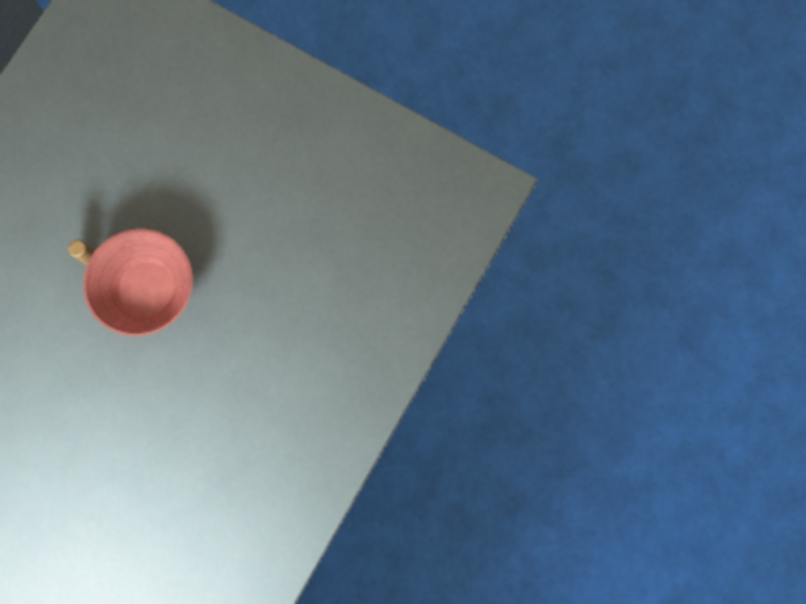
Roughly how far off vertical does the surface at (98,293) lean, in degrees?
37°

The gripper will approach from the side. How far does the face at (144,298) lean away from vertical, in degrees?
90°

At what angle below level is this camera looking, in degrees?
80°

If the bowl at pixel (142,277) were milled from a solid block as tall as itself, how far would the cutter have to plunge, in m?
0.036 meters

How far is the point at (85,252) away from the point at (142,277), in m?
0.068 meters

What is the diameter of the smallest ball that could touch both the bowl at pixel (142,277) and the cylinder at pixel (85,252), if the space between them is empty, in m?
0.009 meters

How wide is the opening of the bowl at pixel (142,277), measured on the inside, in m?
0.115 meters

